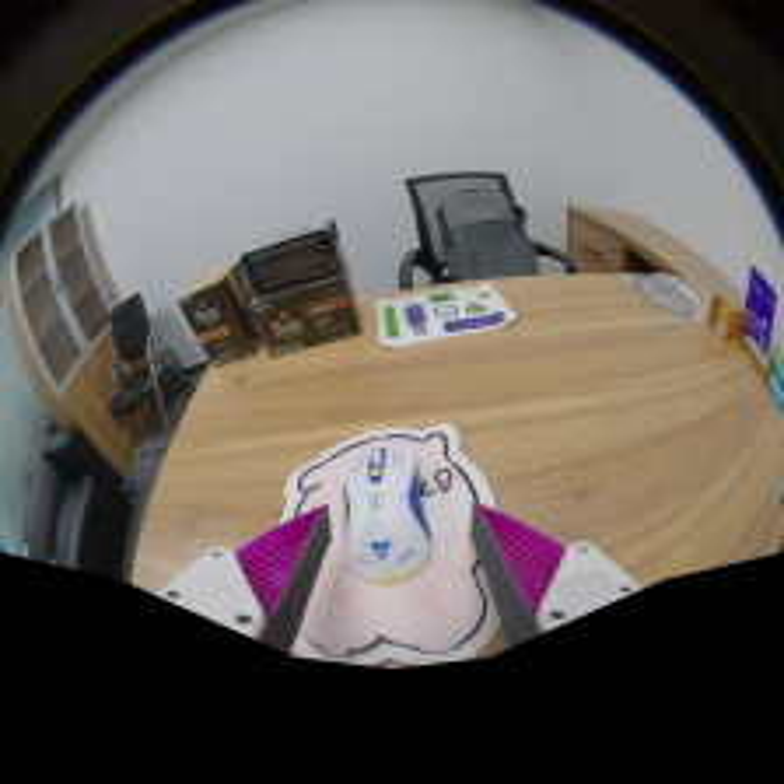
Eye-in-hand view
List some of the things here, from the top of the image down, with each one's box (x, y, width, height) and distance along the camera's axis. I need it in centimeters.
- black office chair: [399, 172, 179, 118], 94.0 cm
- wooden drawer cabinet: [567, 220, 56, 53], 95.5 cm
- brown cardboard box: [178, 266, 81, 98], 41.6 cm
- brown cardboard box: [252, 276, 108, 81], 42.9 cm
- sticker sheet: [378, 284, 140, 62], 46.3 cm
- sticker sheet: [280, 424, 220, 241], 16.9 cm
- white computer mouse: [343, 448, 87, 136], 20.5 cm

